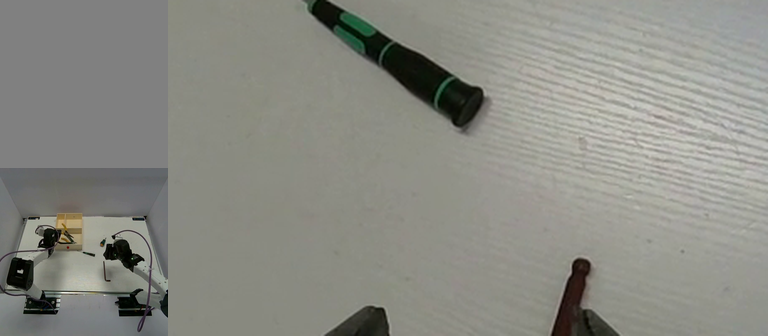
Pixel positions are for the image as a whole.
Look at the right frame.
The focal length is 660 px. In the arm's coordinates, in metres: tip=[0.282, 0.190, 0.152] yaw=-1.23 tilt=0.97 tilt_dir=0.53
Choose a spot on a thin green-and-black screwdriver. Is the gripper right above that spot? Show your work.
Thin green-and-black screwdriver: pixel (380, 51)
Where the gripper would land: (576, 309)
Error right in the picture ≈ -0.088 m
Error up in the picture ≈ 0.116 m
Picture right, in the arm's axes = (cos(yaw), sin(yaw)) = (cos(-1.23), sin(-1.23)) = (0.334, -0.942)
Picture up, in the arm's axes = (-sin(yaw), cos(yaw)) = (0.942, 0.334)
Move = error right · picture right + error up · picture up = -0.088 · (0.334, -0.942) + 0.116 · (0.942, 0.334) = (0.080, 0.122) m
New position = tip + move = (0.282, 0.190) + (0.080, 0.122) = (0.362, 0.312) m
Length of the move = √(0.080² + 0.122²) = 0.146 m
Lined up (within 0.02 m)? 0.146 ≥ 0.02, so no
